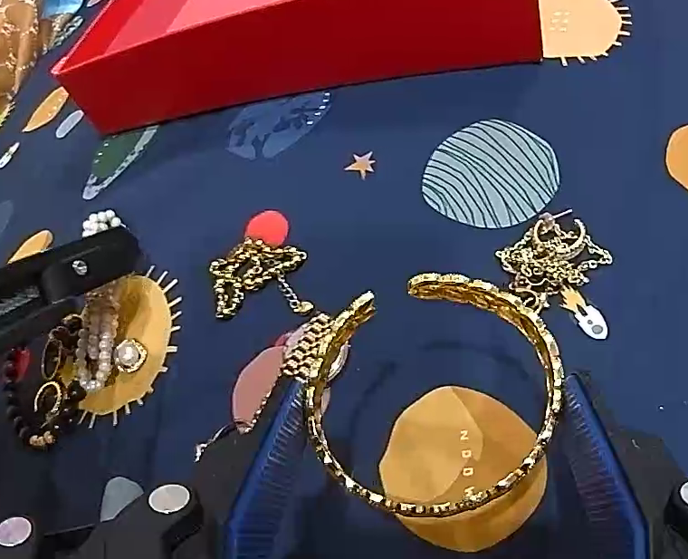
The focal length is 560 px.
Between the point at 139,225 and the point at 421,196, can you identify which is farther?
the point at 139,225

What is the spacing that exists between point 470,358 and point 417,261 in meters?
0.039

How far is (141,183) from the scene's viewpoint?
0.260 m

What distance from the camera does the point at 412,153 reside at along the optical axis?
0.208 metres

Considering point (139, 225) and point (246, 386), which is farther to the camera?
point (139, 225)

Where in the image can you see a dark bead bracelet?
[46,365]

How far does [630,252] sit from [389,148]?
0.328 ft

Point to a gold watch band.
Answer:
(323, 348)

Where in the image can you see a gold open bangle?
(458, 493)

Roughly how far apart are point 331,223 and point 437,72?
8.1 cm

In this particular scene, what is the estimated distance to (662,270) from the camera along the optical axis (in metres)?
0.152

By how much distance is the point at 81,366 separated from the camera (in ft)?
0.678

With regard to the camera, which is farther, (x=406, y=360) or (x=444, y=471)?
(x=406, y=360)

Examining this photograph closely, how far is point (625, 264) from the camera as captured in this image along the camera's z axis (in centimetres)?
15.7

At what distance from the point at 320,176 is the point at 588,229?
0.104m

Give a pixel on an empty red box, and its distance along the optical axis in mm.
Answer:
(323, 39), 217 mm

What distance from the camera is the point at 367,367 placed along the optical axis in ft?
0.565

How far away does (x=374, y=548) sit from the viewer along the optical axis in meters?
0.143

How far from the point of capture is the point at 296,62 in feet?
0.756

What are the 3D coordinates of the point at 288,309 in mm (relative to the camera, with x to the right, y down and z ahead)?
(-19, 10, 193)

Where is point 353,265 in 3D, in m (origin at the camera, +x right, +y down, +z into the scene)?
(0.003, -0.005, 0.193)
